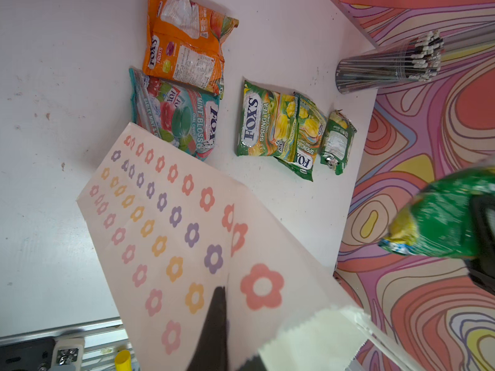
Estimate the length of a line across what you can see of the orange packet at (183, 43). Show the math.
Real size ≈ 11.2 cm
Opposite edges: (148, 35), (221, 52)
Size in the image = √((221 - 148)² + (52 - 35)²) = 75 px
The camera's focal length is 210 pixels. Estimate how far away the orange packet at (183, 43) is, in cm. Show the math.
Depth = focal length · real size / size in the image = 210 · 11.2 / 75 = 31.4 cm
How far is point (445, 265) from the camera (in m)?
0.538
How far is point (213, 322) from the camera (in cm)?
7.3
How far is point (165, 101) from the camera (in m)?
0.323
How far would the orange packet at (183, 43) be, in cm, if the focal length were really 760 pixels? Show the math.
Depth = focal length · real size / size in the image = 760 · 11.2 / 75 = 113.5 cm
